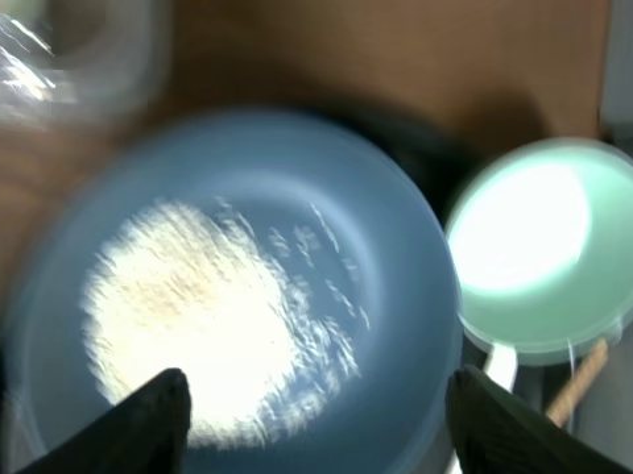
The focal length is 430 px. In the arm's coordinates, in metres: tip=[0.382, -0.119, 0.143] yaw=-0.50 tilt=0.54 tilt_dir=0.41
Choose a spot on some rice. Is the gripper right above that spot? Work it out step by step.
Rice: at (198, 308)
Going straight down, the gripper lands at: (226, 292)
Offset right in the image ≈ -0.014 m
Offset up in the image ≈ -0.008 m
Image right, in the arm's axes = (cos(yaw), sin(yaw)) = (cos(-0.50), sin(-0.50)) = (0.878, -0.479)
Image up, in the arm's axes = (-sin(yaw), cos(yaw)) = (0.479, 0.878)
Move = offset right * image right + offset up * image up = -0.014 * (0.878, -0.479) + (-0.008) * (0.479, 0.878) = (-0.016, 0.000) m
Target = tip + move = (0.382, -0.119) + (-0.016, 0.000) = (0.366, -0.119) m
Length of the move = sqrt((-0.016)^2 + 0.000^2) = 0.016 m
Lined up (within 0.02 m)? 0.016 < 0.02, so yes
